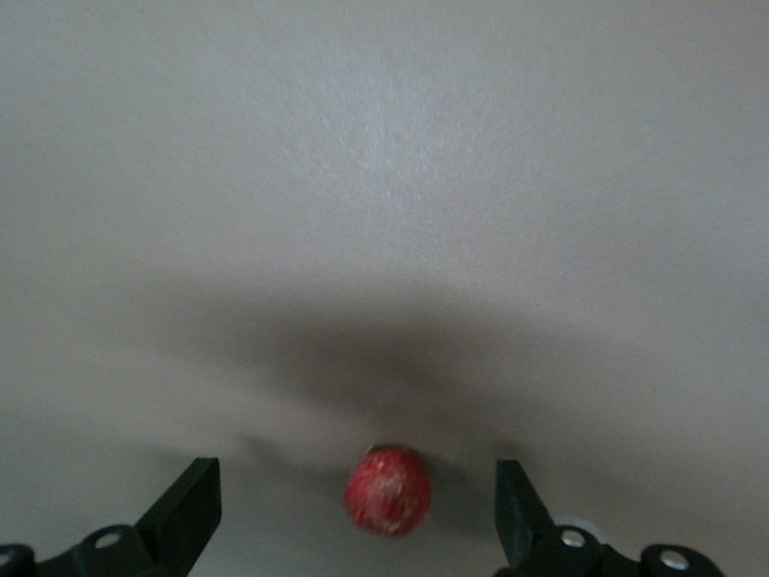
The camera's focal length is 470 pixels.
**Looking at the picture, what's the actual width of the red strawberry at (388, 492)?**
3.0 cm

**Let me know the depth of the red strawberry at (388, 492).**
16.1 cm

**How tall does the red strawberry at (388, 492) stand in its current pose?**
2.0 cm

